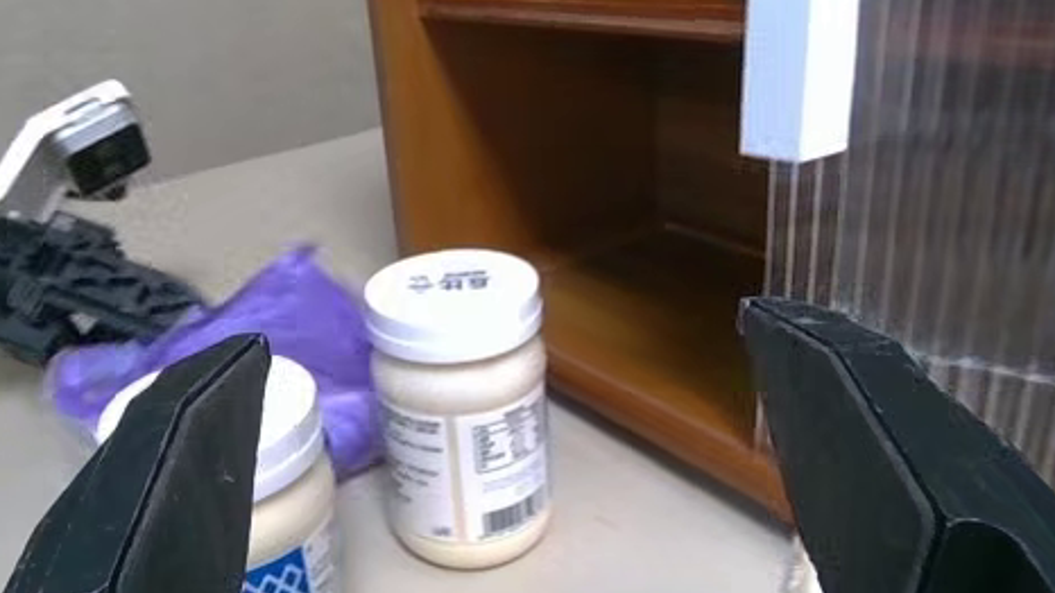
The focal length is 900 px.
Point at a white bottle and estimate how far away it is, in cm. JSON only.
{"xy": [453, 315], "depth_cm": 25.0}
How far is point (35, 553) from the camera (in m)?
0.070
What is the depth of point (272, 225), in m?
0.625
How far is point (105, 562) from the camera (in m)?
0.069
